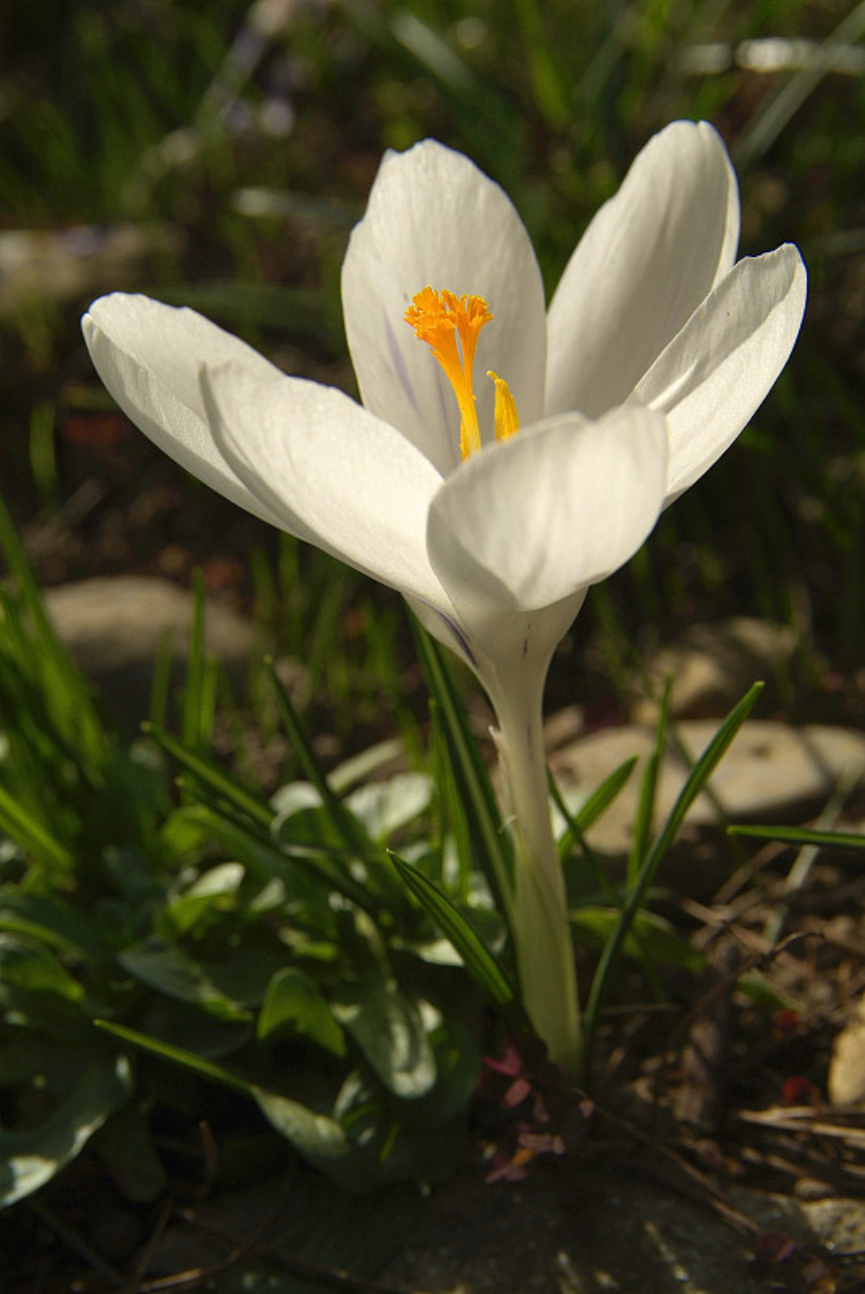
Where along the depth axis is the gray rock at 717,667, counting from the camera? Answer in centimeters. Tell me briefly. Close to 34.5 centimeters.
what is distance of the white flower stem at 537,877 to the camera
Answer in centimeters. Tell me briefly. Close to 22.7 centimeters.
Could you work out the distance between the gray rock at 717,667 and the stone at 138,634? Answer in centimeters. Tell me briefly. Approximately 10.7 centimeters.
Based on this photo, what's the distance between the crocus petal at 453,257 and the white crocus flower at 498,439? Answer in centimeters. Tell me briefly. Around 2.5 centimeters.
